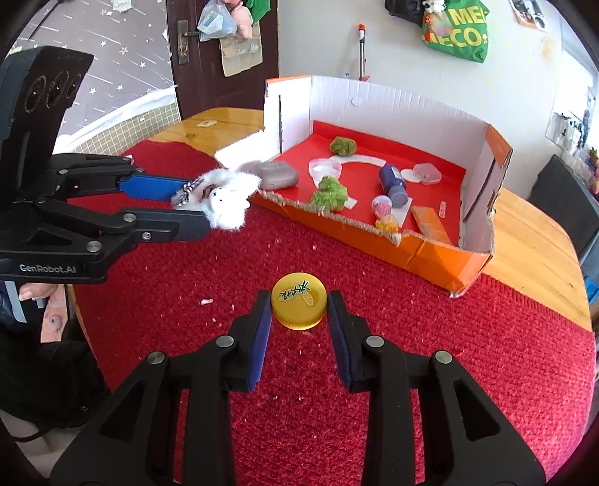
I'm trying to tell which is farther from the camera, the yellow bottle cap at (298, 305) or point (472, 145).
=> Point (472, 145) is further away.
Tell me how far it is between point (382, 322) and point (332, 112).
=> 32.4 centimetres or so.
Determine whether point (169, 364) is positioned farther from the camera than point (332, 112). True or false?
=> false
